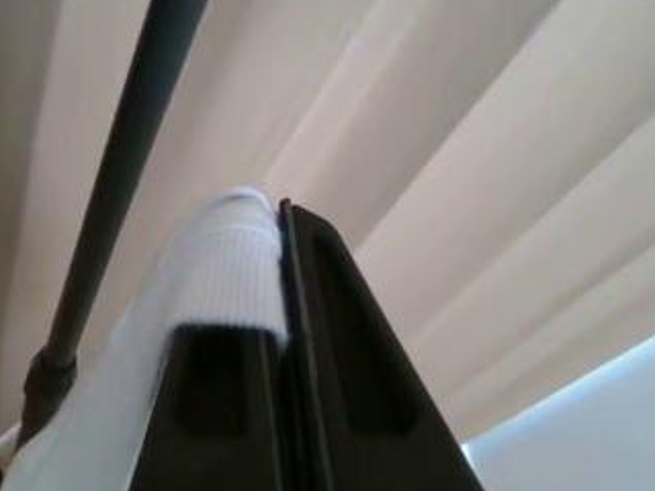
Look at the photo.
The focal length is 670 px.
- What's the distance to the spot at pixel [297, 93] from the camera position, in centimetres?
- 62.3 centimetres from the camera.
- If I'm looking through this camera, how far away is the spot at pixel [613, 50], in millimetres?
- I'd say 635 millimetres.
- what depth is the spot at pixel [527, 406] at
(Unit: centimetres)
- Close to 130.8 centimetres.
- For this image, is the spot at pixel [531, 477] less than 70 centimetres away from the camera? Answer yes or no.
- No
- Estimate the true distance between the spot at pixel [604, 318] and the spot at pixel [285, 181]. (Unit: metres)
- 0.590 metres
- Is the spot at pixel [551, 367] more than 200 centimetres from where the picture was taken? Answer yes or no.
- No
